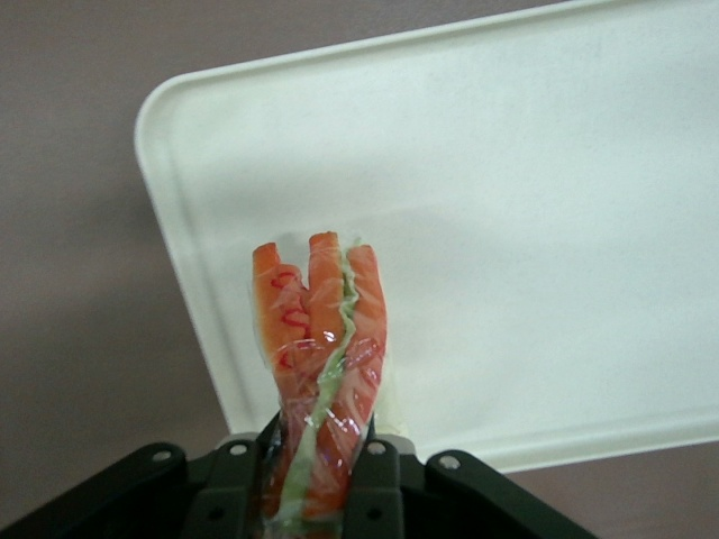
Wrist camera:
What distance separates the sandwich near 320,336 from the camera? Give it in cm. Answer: Around 13.8 centimetres.
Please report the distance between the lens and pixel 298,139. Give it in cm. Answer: Around 22.6 centimetres.
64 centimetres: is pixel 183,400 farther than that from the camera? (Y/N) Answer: N.
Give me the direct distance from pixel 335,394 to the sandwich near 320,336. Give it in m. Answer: Around 0.020 metres.
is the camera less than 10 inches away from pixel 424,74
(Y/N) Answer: Y.
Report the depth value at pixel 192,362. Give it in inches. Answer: Around 10.7 inches.
